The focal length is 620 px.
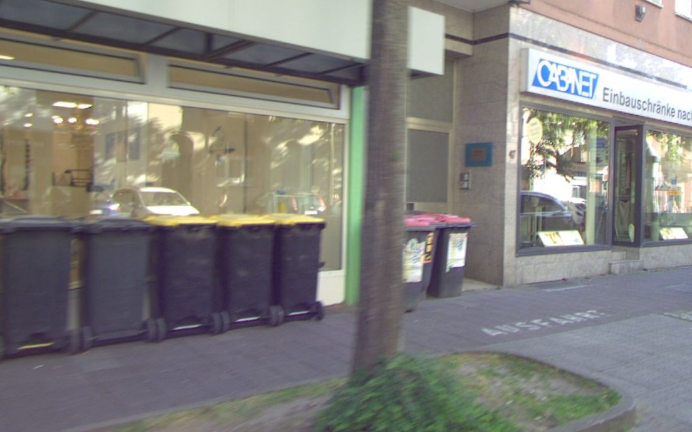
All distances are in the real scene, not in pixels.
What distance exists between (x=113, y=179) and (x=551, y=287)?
28.3 feet

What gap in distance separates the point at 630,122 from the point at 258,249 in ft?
29.4

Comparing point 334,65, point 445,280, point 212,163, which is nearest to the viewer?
point 334,65

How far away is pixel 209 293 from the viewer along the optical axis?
590cm

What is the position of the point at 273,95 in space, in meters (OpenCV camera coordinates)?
(-0.79, -1.28, 6.90)

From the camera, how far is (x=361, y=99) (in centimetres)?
751

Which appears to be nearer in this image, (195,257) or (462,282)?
(195,257)

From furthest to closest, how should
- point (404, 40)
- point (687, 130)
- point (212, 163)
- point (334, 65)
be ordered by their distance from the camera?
point (687, 130), point (212, 163), point (334, 65), point (404, 40)

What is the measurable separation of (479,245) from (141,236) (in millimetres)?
5773

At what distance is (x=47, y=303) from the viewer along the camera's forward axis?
5066mm

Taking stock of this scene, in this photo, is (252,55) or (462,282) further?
(462,282)

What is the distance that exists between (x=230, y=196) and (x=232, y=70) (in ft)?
11.5

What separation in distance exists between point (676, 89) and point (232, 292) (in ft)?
33.8

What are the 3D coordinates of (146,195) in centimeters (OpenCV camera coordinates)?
(-353, -37, 1136)

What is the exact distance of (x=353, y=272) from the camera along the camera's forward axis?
7.53 meters

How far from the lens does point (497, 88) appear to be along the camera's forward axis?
9.41 metres

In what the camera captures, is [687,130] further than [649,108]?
Yes

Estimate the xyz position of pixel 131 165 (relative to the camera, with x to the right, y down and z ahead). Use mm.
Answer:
(-3941, -899, 11769)

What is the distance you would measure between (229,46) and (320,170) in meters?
2.19

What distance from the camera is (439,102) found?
10068 mm

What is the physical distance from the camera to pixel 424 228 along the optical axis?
7.13 metres

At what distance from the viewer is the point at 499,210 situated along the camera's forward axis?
942 cm

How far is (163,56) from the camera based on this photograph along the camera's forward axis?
612cm
